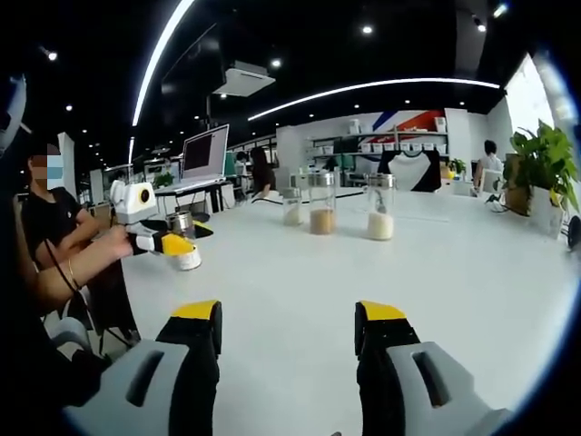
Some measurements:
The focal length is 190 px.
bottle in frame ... YES
